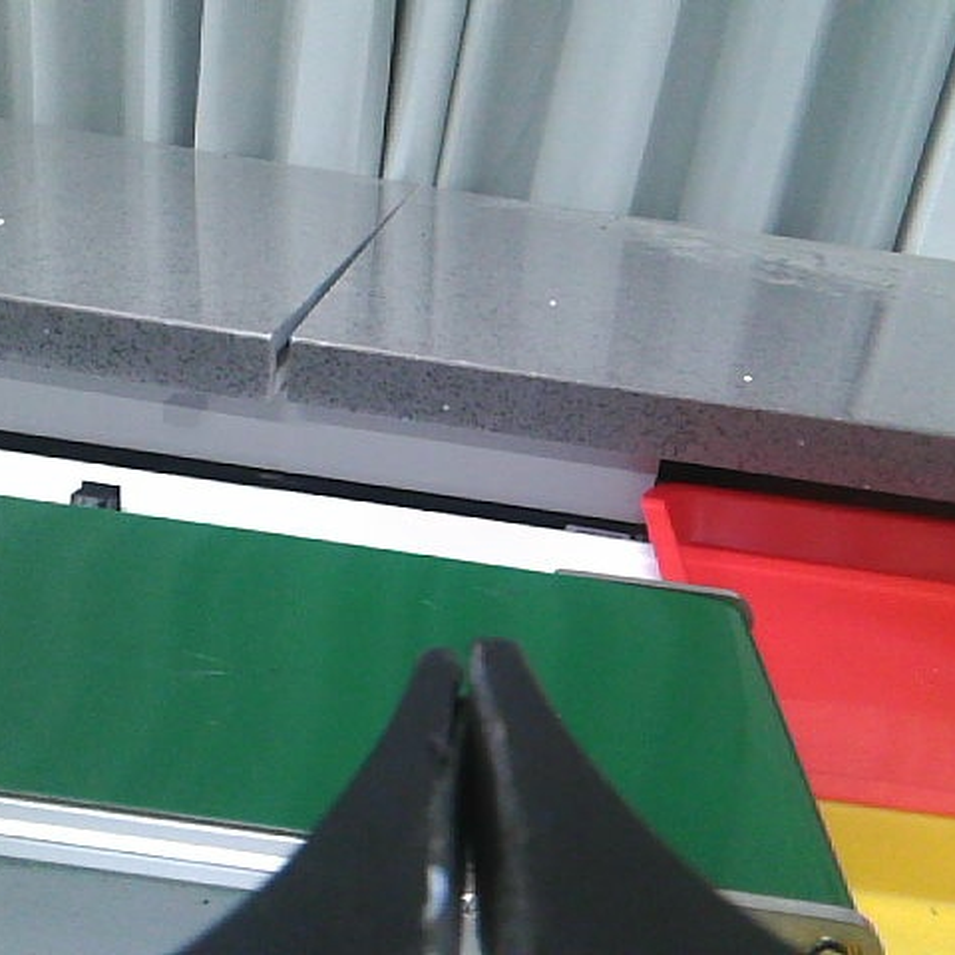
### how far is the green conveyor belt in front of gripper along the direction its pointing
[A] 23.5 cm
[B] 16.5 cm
[B] 16.5 cm

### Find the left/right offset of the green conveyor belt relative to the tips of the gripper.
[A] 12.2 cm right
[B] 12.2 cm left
[B] 12.2 cm left

